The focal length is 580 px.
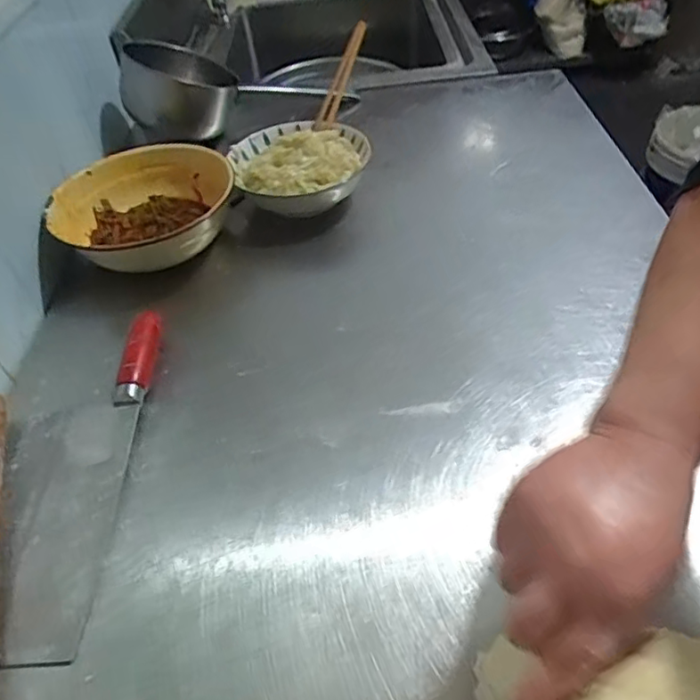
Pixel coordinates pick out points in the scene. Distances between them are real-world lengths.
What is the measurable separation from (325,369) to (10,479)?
28.2 centimetres

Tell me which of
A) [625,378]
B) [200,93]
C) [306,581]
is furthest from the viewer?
[200,93]

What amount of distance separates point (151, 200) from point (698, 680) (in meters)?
0.710

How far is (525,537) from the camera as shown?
0.258m

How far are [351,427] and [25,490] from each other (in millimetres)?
270

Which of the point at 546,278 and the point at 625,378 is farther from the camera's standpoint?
the point at 546,278

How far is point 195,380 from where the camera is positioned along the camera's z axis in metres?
0.550

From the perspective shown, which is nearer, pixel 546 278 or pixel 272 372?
pixel 272 372

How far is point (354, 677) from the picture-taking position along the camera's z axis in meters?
0.367

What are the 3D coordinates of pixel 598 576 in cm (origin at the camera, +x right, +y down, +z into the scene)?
(10.1, 9.2, 23.6)

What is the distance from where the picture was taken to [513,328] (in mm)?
559

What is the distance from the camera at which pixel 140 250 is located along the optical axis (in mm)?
600

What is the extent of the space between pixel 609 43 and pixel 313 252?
94.76 inches

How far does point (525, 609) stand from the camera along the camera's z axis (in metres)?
0.250

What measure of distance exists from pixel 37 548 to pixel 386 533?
264 millimetres

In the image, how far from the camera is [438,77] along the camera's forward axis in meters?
0.970

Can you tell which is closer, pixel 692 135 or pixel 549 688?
pixel 549 688

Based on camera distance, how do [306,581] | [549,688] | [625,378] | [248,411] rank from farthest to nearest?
1. [248,411]
2. [306,581]
3. [625,378]
4. [549,688]

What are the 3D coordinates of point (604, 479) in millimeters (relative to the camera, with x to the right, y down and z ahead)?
(113, 58, 257)

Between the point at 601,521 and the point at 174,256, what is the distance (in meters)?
0.523

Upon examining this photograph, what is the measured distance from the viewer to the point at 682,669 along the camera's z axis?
0.764 ft

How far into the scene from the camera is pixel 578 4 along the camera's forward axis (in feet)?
7.928

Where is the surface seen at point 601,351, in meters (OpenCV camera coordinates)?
(0.229, 0.001, 0.528)
